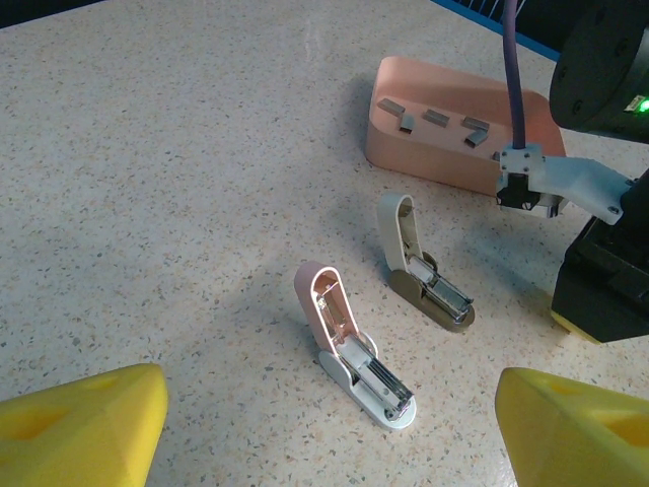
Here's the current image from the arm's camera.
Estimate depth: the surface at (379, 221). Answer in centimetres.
The camera is separated from the surface at (379, 221) by 25.9 cm.

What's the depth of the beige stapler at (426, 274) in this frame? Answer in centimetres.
In this image, the depth of the beige stapler at (426, 274) is roughly 28.1 cm.

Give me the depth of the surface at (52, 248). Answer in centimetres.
Measured from the camera, the surface at (52, 248) is 27.1 cm away.

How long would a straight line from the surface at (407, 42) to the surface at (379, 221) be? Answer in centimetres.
Going straight from the surface at (407, 42) to the surface at (379, 221) covers 36.9 cm.

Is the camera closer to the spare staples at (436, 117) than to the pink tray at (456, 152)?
Nope.

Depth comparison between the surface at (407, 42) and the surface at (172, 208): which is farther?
Of the surface at (407, 42) and the surface at (172, 208), the camera is farther from the surface at (407, 42).

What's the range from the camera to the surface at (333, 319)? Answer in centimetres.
The range from the camera to the surface at (333, 319) is 22.9 cm.

